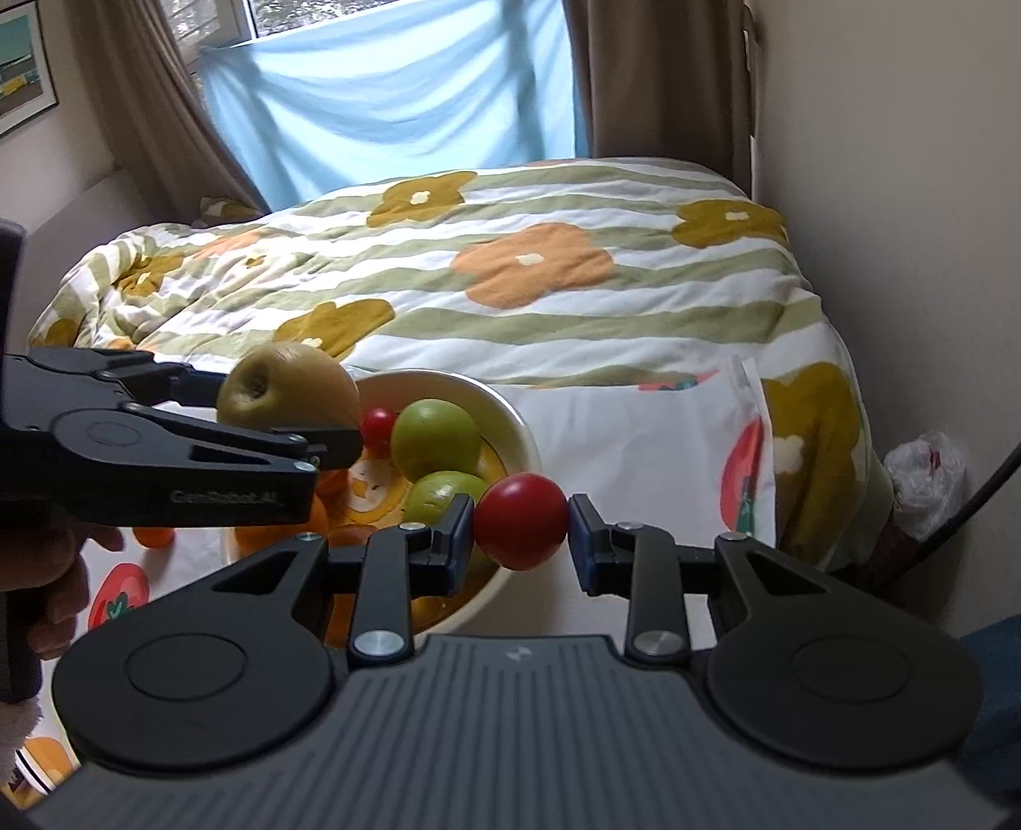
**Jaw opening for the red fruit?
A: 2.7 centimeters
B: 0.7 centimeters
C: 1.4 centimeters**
A

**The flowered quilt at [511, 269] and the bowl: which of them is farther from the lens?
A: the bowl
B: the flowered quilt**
B

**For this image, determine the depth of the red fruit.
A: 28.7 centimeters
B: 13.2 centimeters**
B

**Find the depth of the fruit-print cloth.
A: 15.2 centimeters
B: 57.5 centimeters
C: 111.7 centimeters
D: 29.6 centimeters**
D

